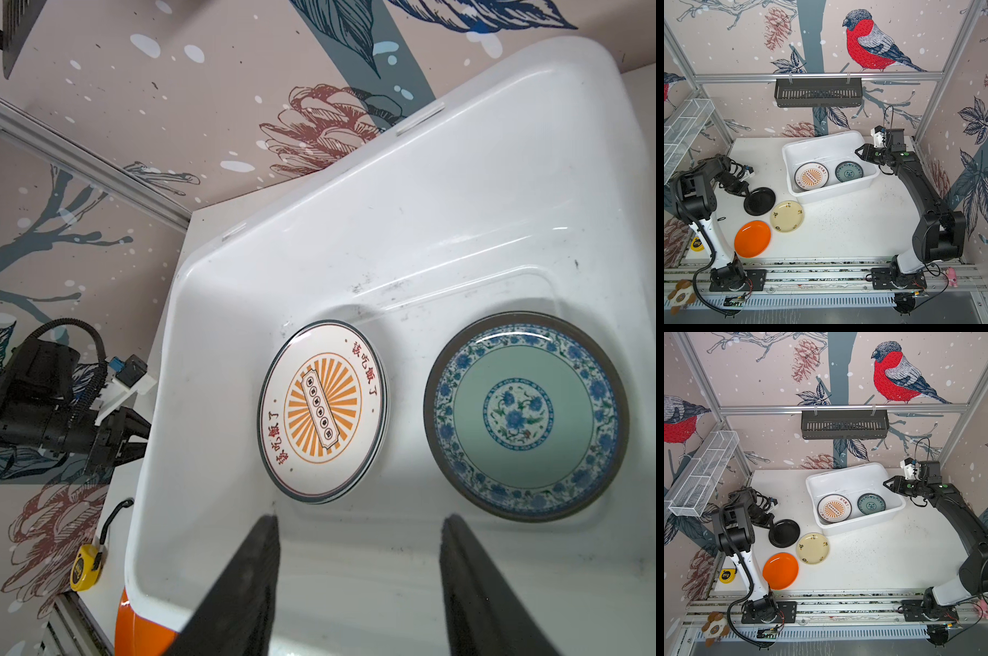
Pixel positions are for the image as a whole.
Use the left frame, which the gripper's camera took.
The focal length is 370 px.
Prompt: What's the distance from the claw tips to the white sunburst plate at [324, 411]? Answer in a sentence.
Response: I'd put it at 313 mm.

Prompt: how far is the teal-patterned plate at [526, 415] away from the gripper tips
Tell me briefly.
Response: 243 mm away.

